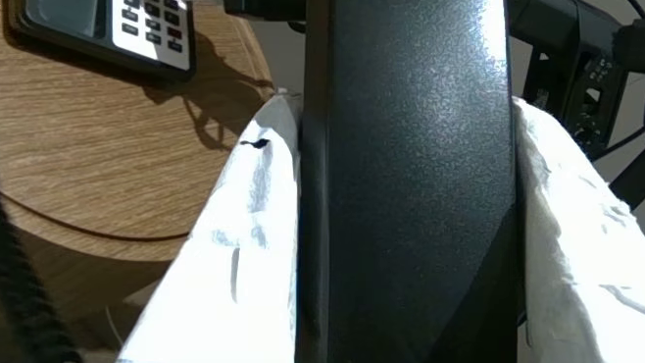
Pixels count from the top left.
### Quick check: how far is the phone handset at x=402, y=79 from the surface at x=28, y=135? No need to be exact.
Going straight from the phone handset at x=402, y=79 to the surface at x=28, y=135 covers 0.40 meters.

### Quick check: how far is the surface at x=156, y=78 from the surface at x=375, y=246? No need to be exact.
Going straight from the surface at x=156, y=78 to the surface at x=375, y=246 covers 0.48 meters.

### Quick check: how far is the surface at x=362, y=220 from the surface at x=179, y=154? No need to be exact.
Going straight from the surface at x=362, y=220 to the surface at x=179, y=154 covers 0.46 meters.

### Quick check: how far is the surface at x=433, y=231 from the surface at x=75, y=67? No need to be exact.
Going straight from the surface at x=433, y=231 to the surface at x=75, y=67 covers 0.45 meters.

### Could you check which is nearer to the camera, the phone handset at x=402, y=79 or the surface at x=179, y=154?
Of the phone handset at x=402, y=79 and the surface at x=179, y=154, the shallower in depth is the phone handset at x=402, y=79.

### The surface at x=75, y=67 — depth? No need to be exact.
The z-distance from the camera to the surface at x=75, y=67 is 0.49 meters.

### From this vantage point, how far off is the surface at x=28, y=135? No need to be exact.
Seen from the camera, the surface at x=28, y=135 lies at a depth of 0.44 meters.

